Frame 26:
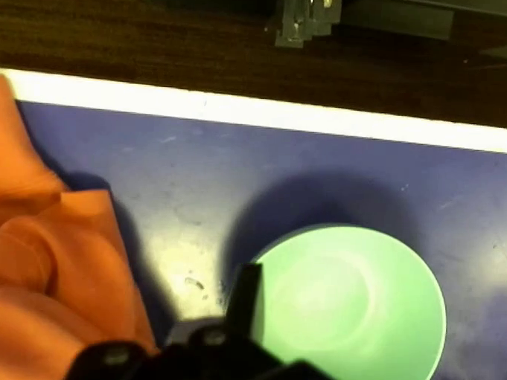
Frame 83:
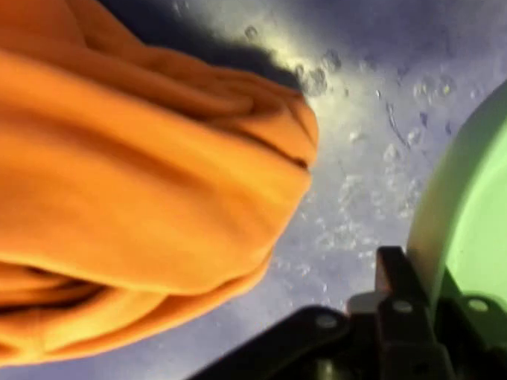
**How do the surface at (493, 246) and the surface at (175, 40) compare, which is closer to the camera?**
the surface at (493, 246)

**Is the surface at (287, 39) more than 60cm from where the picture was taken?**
no

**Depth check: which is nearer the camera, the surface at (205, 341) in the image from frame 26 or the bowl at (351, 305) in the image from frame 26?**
the surface at (205, 341) in the image from frame 26

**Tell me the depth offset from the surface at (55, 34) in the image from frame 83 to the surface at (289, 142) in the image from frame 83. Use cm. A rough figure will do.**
approx. 6cm

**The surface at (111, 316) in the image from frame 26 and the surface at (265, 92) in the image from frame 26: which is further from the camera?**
the surface at (265, 92) in the image from frame 26

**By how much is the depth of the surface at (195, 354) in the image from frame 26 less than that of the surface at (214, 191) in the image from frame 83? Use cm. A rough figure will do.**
17cm

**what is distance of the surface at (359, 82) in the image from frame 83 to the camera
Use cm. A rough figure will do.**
approx. 35cm

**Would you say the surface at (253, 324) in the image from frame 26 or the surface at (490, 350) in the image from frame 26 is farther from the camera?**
the surface at (490, 350) in the image from frame 26

